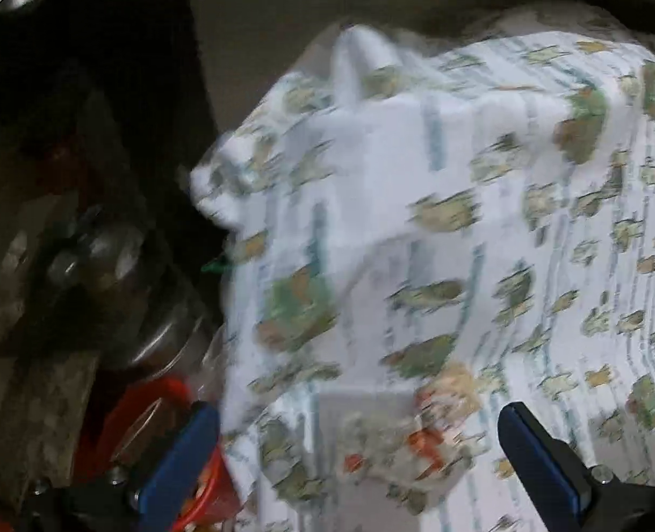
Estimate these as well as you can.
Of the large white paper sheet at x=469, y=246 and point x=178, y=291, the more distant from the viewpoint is point x=178, y=291.
